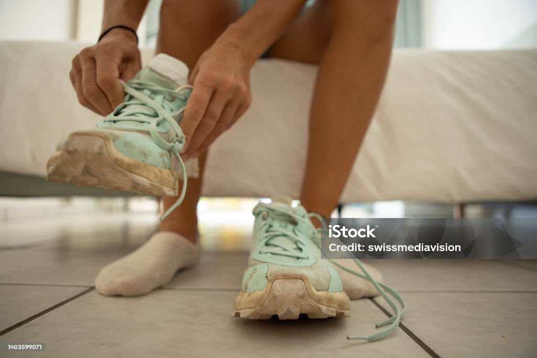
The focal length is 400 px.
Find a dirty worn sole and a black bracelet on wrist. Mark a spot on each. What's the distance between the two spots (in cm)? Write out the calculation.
Dirty worn sole: at (107, 167), depth: about 38.5 cm
Black bracelet on wrist: at (119, 26), depth: about 55.1 cm
Offset in the image plane: about 20.3 cm
Depth offset = 55.1 - 38.5 = 16.6 cm
Straight-line distance = sqrt(offset in the image plane^2 + depth offset^2) = sqrt(20.3^2 + 16.6^2) = 26.2 cm
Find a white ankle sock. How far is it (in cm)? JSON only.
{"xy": [148, 266], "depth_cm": 51.7}
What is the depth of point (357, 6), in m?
0.587
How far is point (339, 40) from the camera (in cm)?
60.2
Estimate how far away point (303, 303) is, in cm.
36.8
